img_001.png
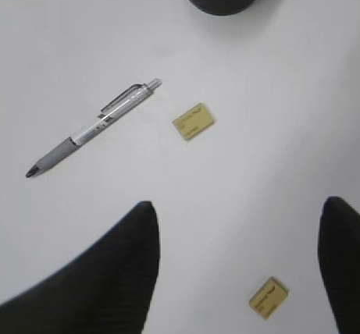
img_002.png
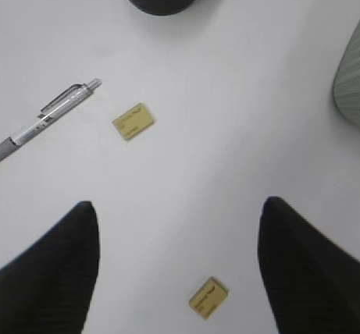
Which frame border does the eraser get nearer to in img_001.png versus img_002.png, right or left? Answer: right
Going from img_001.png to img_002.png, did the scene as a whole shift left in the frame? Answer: yes
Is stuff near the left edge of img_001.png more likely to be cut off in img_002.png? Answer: yes
